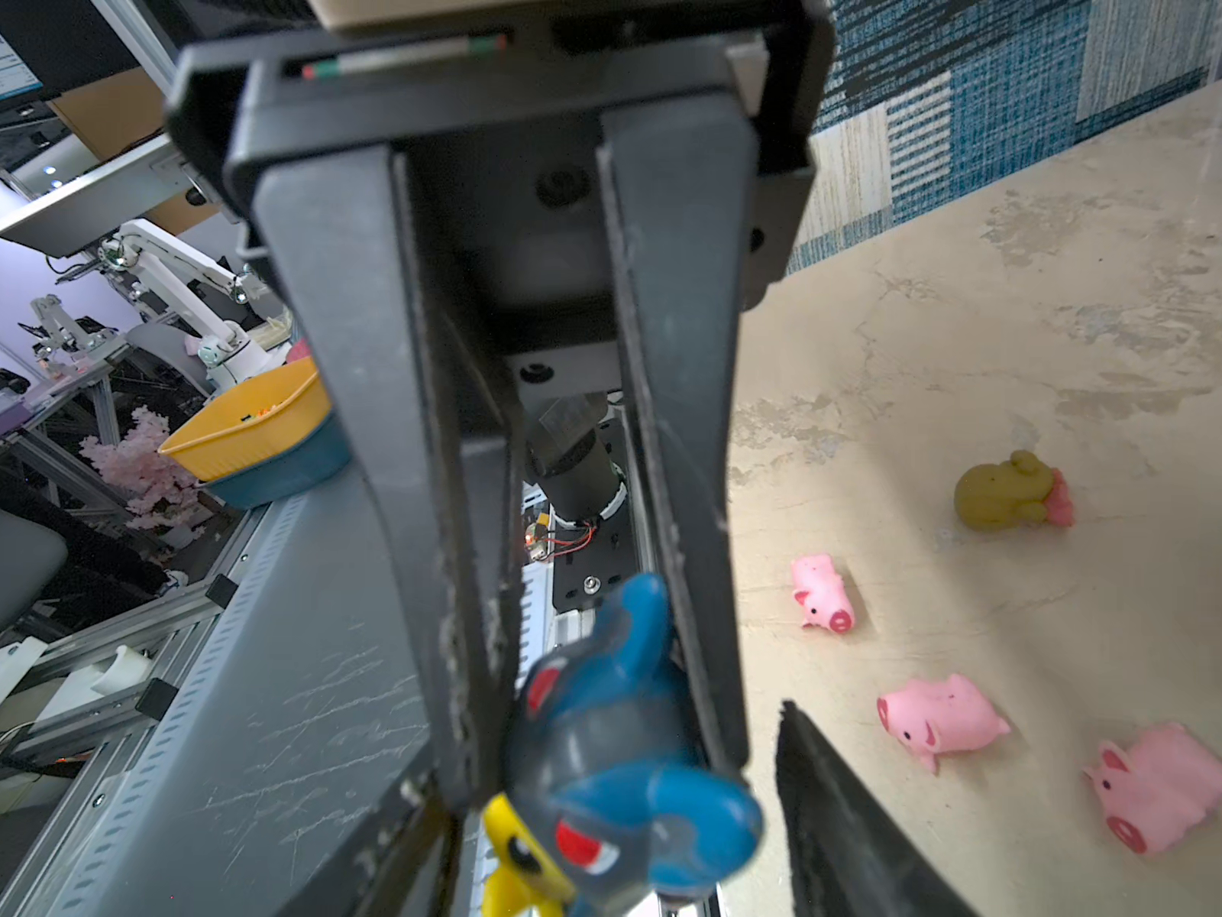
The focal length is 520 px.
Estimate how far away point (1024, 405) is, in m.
0.35
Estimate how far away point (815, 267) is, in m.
0.59
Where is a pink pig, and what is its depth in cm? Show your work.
Position in the image: (1161, 785)
Edges: (1106, 824), (1196, 739)
Size in pixels = √((1196 - 1106)² + (824 - 739)²) = 124 px
Real size ≈ 4.6 cm
Depth = focal length · real size / size in pixels = 520 · 4.6 / 124 = 19.3 cm
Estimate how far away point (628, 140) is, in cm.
6.7
